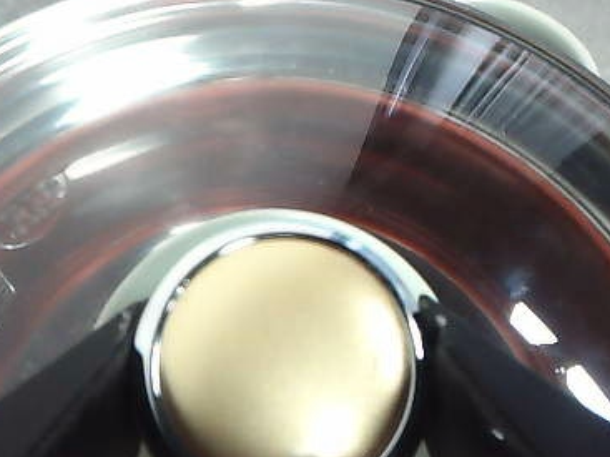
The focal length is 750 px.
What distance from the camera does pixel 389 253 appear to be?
0.118 m

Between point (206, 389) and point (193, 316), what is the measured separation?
0.011 m

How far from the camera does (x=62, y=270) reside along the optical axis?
0.590 ft

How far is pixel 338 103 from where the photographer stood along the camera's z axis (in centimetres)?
18.2

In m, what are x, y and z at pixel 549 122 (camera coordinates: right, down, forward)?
(0.056, -0.025, 0.175)

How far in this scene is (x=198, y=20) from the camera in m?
0.179

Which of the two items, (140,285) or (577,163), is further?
(577,163)

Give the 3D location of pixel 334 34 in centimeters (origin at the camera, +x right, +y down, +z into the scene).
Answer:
(0.7, -4.7, 18.0)

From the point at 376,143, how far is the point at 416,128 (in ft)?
0.033

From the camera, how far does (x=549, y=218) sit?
6.93 inches

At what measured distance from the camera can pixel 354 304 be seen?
0.369ft

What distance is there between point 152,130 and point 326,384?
0.094m

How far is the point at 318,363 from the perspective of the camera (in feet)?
0.359

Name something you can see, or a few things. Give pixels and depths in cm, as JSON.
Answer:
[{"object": "knob", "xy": [285, 373], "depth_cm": 10.9}]

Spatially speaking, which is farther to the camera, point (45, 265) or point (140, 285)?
point (45, 265)

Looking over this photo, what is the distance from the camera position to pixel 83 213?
17.9 cm

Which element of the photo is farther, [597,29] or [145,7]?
[597,29]

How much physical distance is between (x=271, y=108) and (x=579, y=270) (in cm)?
8.0
